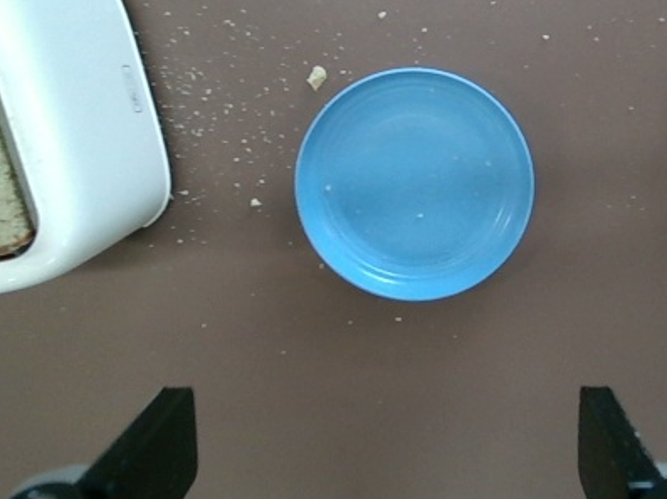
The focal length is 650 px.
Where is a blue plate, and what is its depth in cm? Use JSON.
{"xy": [415, 168], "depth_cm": 55.5}
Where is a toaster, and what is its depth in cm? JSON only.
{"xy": [39, 17], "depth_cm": 40.7}
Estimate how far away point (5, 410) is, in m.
0.596
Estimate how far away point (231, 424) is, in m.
0.600
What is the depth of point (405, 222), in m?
0.563
